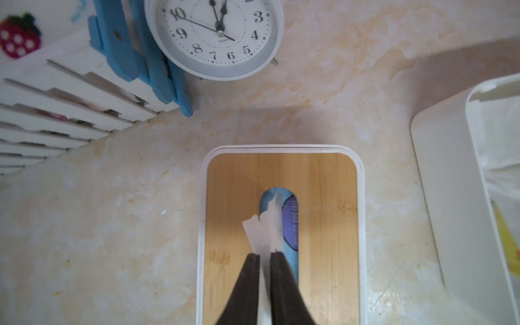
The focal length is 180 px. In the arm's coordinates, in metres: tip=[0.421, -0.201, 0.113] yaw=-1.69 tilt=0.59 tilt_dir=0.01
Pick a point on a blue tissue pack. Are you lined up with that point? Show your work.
Blue tissue pack: at (291, 222)
Going straight down, the gripper lands at: (264, 257)
Error right in the image ~ 0.018 m
Error up in the image ~ 0.012 m
Image right, in the arm's axes = (cos(yaw), sin(yaw)) = (cos(-1.69), sin(-1.69)) = (-0.119, -0.993)
Image up, in the arm's axes = (-sin(yaw), cos(yaw)) = (0.993, -0.119)
Move = error right * image right + error up * image up = 0.018 * (-0.119, -0.993) + 0.012 * (0.993, -0.119) = (0.010, -0.019) m
Target = tip + move = (0.421, -0.201) + (0.010, -0.019) = (0.431, -0.220) m
Distance to move = sqrt(0.010**2 + (-0.019)**2) = 0.021 m
Lined up (within 0.02 m)? 0.021 >= 0.02, so no
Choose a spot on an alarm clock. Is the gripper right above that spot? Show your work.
Alarm clock: at (216, 33)
Going straight down, the gripper lands at: (264, 257)
Error right in the image ~ -0.042 m
Error up in the image ~ 0.155 m
Image right, in the arm's axes = (cos(yaw), sin(yaw)) = (cos(-1.69), sin(-1.69)) = (-0.119, -0.993)
Image up, in the arm's axes = (-sin(yaw), cos(yaw)) = (0.993, -0.119)
Move = error right * image right + error up * image up = -0.042 * (-0.119, -0.993) + 0.155 * (0.993, -0.119) = (0.159, 0.023) m
Target = tip + move = (0.421, -0.201) + (0.159, 0.023) = (0.580, -0.178) m
Distance to move = sqrt(0.159**2 + 0.023**2) = 0.161 m
Lined up (within 0.02 m)? 0.161 >= 0.02, so no
